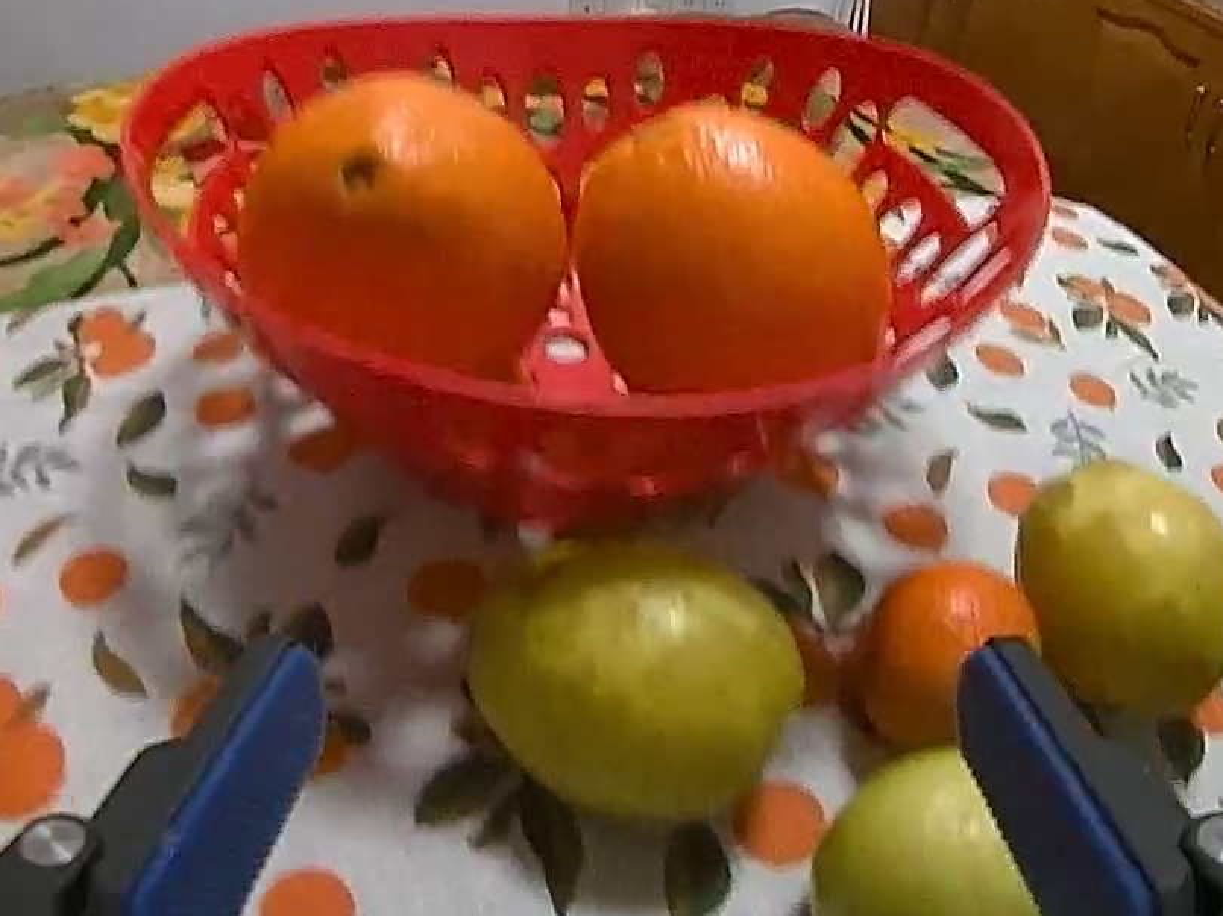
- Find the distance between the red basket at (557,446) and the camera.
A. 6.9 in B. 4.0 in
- A
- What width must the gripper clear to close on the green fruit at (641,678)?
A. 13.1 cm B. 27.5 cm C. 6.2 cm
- C
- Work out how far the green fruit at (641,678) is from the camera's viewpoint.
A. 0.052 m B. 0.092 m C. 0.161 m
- C
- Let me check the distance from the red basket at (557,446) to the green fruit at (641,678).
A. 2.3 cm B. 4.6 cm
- B
